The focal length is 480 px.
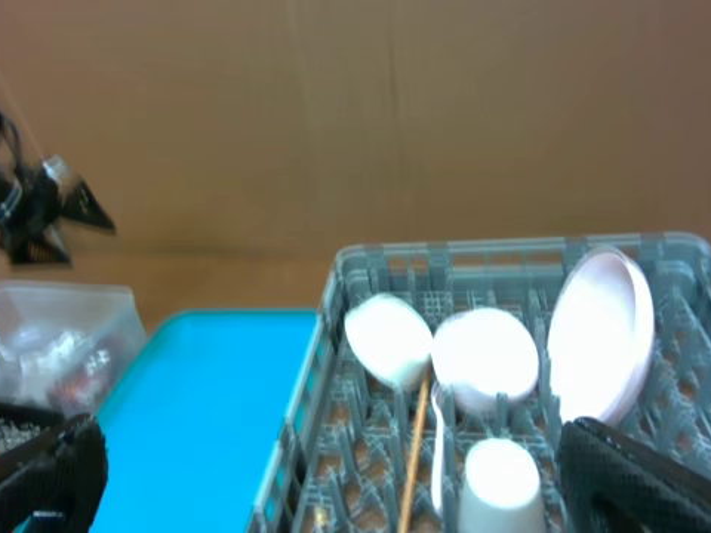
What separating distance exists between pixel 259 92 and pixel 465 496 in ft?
2.15

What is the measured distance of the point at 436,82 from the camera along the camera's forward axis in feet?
2.30

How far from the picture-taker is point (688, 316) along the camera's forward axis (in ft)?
1.98

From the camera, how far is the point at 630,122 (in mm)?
669

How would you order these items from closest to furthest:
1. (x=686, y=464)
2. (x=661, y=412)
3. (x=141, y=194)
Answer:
(x=686, y=464)
(x=661, y=412)
(x=141, y=194)

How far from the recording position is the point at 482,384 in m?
0.51

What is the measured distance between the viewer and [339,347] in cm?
67.0

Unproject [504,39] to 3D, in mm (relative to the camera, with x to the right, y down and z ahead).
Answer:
(199, -304, 649)

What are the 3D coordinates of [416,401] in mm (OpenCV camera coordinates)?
(73, 163, 584)

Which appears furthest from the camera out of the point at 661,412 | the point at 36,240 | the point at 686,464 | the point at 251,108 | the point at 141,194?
the point at 141,194

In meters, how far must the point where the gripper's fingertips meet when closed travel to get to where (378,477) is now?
0.48

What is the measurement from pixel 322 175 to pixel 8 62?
2.136ft

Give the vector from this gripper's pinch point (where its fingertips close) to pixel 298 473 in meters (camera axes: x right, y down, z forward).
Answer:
(-0.056, 0.186, 0.416)

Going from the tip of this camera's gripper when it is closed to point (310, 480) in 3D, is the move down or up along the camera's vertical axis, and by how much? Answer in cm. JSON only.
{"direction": "down", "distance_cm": 19.9}

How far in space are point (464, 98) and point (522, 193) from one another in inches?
6.91

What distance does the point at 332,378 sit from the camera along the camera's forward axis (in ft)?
2.06

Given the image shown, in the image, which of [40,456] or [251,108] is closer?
[40,456]

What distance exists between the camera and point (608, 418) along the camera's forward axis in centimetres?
43.1

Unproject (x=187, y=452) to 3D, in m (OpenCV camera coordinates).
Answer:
(-0.212, 0.234, 0.594)

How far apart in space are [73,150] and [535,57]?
2.881ft

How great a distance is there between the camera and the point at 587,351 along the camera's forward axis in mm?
536

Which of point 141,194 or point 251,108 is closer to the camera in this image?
point 251,108

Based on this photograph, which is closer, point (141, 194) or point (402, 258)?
point (402, 258)

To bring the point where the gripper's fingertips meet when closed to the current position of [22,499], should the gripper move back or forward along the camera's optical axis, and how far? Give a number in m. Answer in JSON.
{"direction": "back", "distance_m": 0.027}

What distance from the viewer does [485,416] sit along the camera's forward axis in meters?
0.54

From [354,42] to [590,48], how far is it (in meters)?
0.32

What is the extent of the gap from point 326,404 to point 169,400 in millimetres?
243
